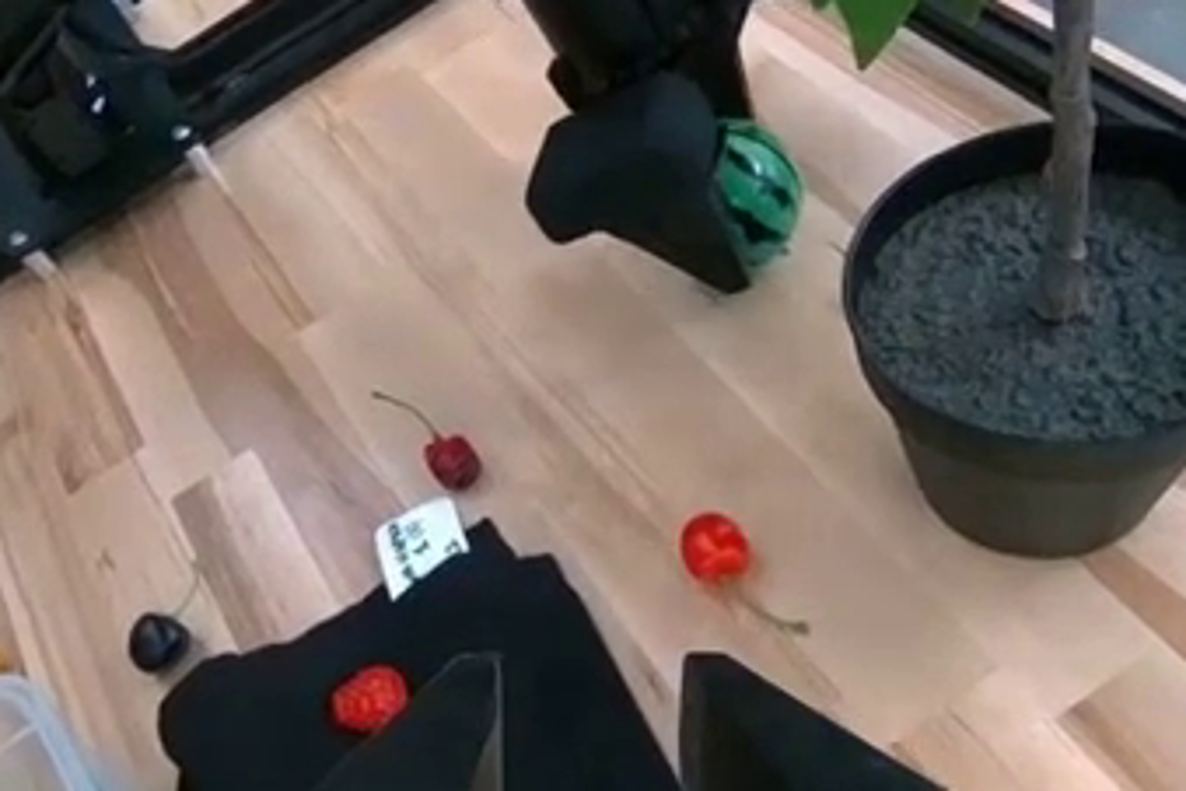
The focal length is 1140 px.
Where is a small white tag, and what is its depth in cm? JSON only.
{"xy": [418, 540], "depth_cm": 46.0}
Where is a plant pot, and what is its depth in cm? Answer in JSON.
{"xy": [1040, 498], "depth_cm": 33.6}
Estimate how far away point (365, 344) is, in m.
0.532
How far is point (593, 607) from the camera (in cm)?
42.2
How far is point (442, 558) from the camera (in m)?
0.449
